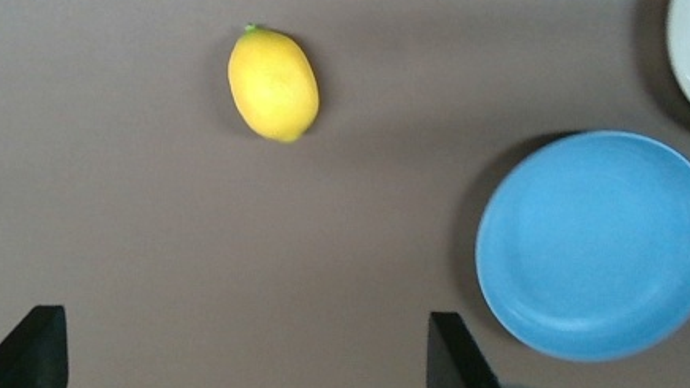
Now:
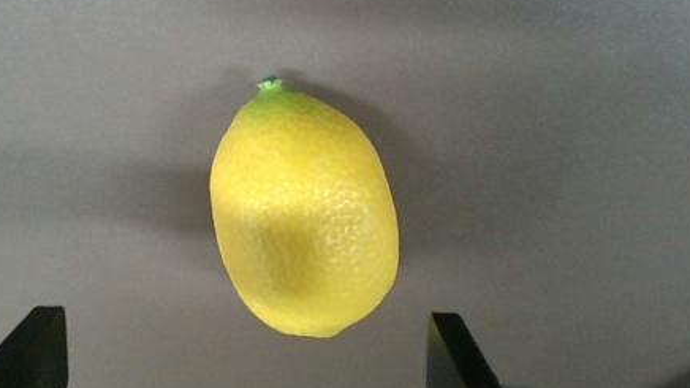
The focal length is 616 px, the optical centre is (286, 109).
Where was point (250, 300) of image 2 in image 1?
[251, 121]
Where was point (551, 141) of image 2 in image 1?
[393, 43]
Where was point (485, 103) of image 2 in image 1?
[356, 28]
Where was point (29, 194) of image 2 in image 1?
[140, 103]
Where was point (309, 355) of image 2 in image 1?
[291, 176]
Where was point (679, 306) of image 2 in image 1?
[481, 124]
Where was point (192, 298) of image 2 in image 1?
[226, 150]
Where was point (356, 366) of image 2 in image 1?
[317, 180]
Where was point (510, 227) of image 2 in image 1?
[382, 90]
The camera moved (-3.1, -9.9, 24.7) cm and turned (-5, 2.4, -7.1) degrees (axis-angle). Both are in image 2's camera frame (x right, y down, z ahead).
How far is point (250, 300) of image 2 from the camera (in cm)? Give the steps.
Match in image 1: (251, 121)
Lens distortion: small
With the camera's turn undone = (251, 121) rotated by (5, -2.4, 7.1) degrees = (227, 61)
Parallax in y = 61 - 300 = -239 px
Pixels from centre = 61 - 109 = -48 px
Depth = (focal length · move down - pixels from centre · move ahead) / parallax = (616 · (-9.9) - (-48) · 24.7) / (-239) = (-6098.4 - (-1185.6)) / (-239) = -4912.8 / (-239) = 20.6 cm
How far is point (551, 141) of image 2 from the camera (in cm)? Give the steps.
Match in image 1: (393, 43)
Lens distortion: small
With the camera's turn undone = (393, 43) rotated by (5, -2.4, 7.1) degrees = (378, 1)
Parallax in x = 378 - 551 = -173 px
Pixels from centre = 378 - 286 = 92 px
Depth = (focal length · move right - pixels from centre · move ahead) / parallax = (616 · (-3.1) - 92 · 24.7) / (-173) = (-1909.6 - 2272.4) / (-173) = -4182 / (-173) = 24.2 cm
